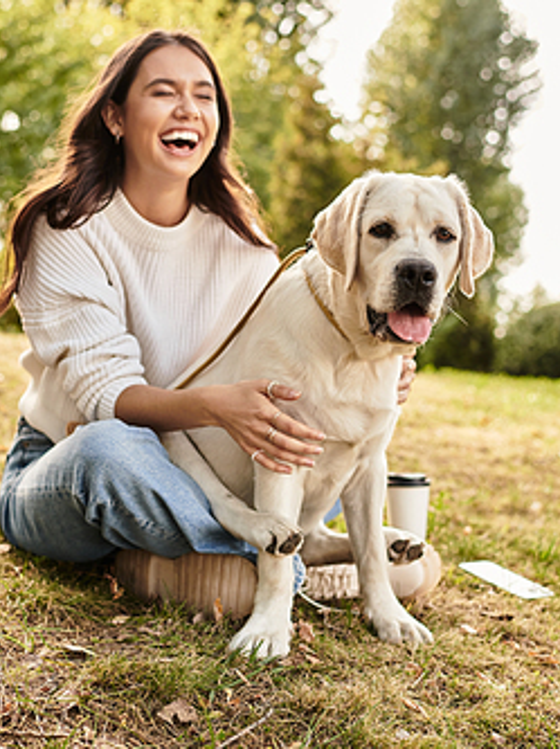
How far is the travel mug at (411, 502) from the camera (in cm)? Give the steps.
Endpoints: (424, 474), (419, 539)
Physical span ~ 27.2 cm
Span in pixels = sqrt((424 - 419)**2 + (539 - 474)**2) = 65 px
Focal length ~ 790 px
Distance from the camera = focal length * physical span / span in pixels = 790 * 27.2 / 65 = 330.6 cm
